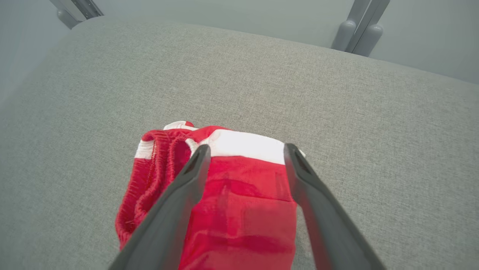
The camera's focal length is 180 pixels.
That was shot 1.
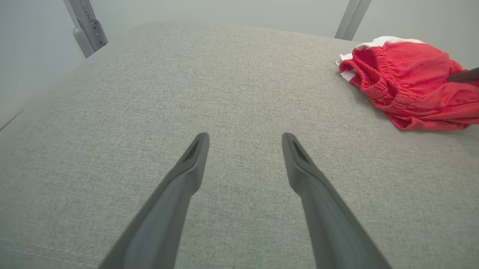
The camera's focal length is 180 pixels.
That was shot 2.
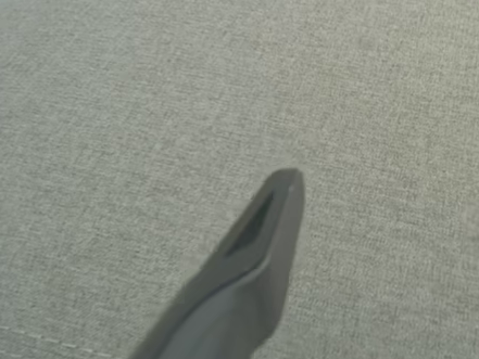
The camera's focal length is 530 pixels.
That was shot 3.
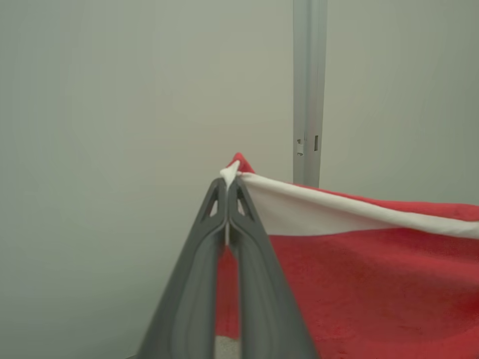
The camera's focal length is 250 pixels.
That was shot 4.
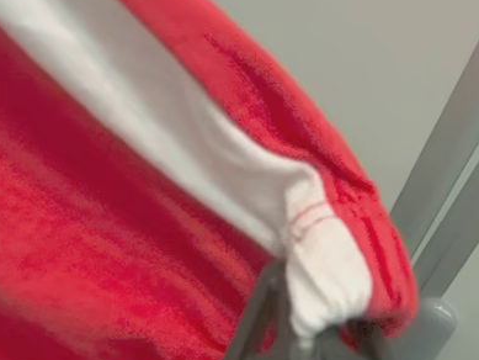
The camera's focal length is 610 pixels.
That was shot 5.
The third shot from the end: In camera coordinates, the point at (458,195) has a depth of 18.5 cm.
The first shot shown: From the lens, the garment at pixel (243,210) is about 15.3 cm away.
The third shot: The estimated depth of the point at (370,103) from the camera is 21.6 cm.
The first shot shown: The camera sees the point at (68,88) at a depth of 29.2 cm.
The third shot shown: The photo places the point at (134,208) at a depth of 21.0 cm.
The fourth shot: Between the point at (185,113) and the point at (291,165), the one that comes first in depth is the point at (185,113).
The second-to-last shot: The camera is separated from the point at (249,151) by 48.6 cm.
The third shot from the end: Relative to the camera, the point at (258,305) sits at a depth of 8.2 cm.
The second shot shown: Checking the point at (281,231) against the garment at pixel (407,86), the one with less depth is the point at (281,231).
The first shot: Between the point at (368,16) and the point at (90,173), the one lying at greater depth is the point at (368,16).
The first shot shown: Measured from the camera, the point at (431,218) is 17.1 cm away.
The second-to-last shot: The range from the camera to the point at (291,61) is 46.5 cm.
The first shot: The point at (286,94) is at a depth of 24.4 cm.
